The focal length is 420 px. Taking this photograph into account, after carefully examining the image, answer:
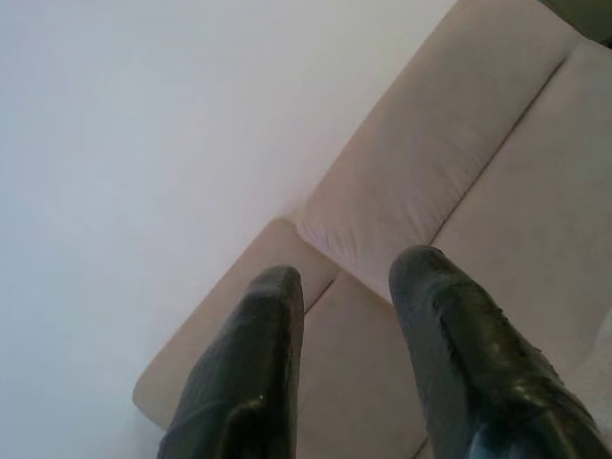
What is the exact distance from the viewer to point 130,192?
874 mm

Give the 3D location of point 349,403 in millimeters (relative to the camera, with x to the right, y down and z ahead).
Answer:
(88, 351, 840)

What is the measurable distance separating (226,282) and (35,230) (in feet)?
1.308

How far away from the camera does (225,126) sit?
892 millimetres

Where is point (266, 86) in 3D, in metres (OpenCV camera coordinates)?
(-0.084, -0.305, 0.897)

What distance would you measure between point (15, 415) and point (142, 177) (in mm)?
549

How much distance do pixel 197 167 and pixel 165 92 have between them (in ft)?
0.544

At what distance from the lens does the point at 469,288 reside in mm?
72

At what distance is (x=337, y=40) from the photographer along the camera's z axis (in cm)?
90.4

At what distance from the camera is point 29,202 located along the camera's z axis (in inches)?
33.53

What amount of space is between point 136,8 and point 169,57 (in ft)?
0.376

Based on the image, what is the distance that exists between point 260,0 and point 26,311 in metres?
0.801

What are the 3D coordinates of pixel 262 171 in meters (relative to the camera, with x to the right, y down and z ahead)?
(-0.094, -0.125, 0.908)

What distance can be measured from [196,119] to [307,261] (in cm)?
37.8

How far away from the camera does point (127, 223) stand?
87.8 centimetres

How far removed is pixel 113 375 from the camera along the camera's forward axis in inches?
34.89

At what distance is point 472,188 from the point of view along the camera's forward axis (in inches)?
27.28

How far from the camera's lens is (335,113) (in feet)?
3.003
